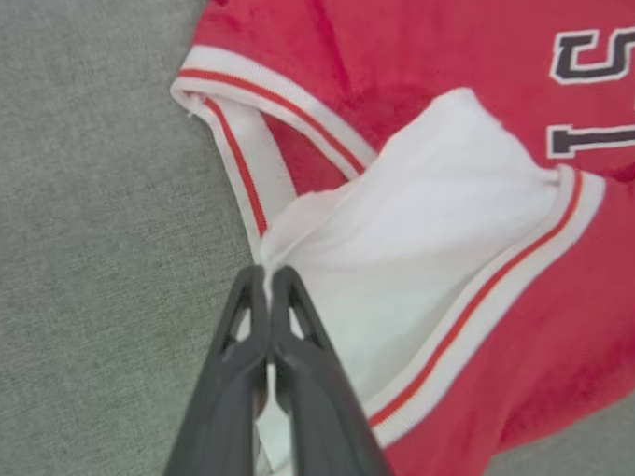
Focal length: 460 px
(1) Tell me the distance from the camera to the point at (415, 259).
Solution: 15.9cm
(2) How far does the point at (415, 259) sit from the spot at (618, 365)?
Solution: 9.3cm
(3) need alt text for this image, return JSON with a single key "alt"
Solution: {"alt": "Dark robot gripper fingers at the edge of a crumpled red and white jersey on a grey surface"}
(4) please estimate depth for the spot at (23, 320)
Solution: 15.7cm
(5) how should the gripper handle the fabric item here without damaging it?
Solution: Pinch a single edge or fold gently and lift slowly so the cloth doesn't snag or stretch.
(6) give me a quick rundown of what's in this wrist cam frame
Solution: A red jersey with white and red striped trim lies crumpled on a grey fabric-like surface, with part of some lettering or numbering visible at the upper right. A white area of cloth shows in the middle, between the trimmed edges. The dark gripper fingers come in from the bottom and are right at the edge of the cloth.
